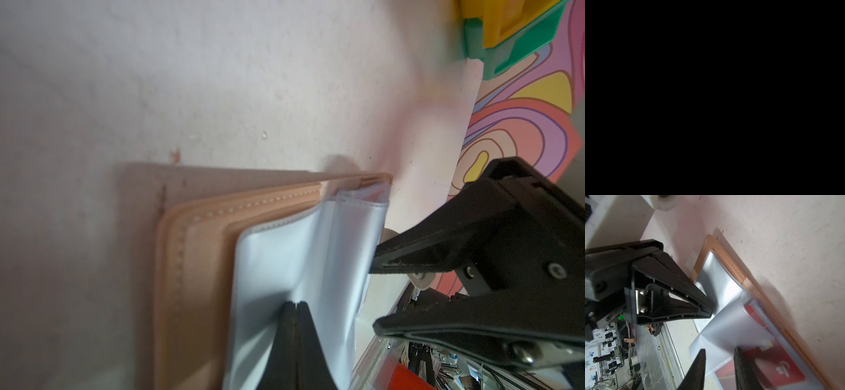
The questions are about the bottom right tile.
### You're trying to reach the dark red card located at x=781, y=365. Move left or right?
right

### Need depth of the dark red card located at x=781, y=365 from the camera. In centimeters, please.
7.6

